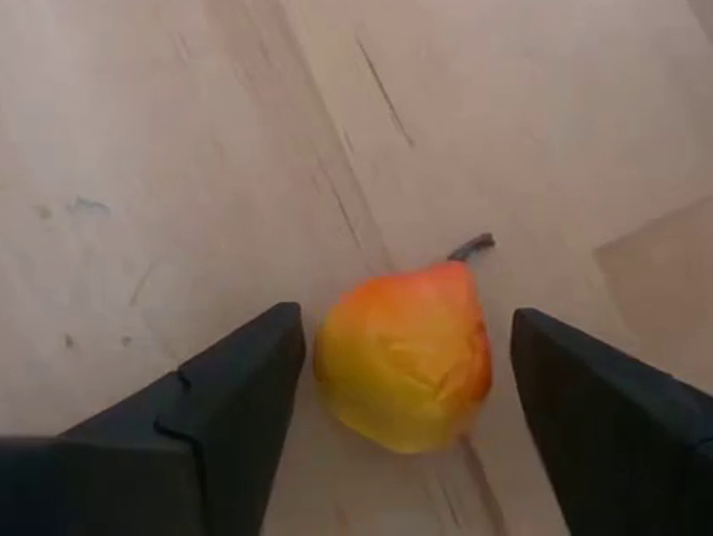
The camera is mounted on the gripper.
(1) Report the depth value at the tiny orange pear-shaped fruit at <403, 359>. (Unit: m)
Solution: 0.086 m
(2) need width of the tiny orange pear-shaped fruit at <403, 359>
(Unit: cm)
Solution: 3.0 cm
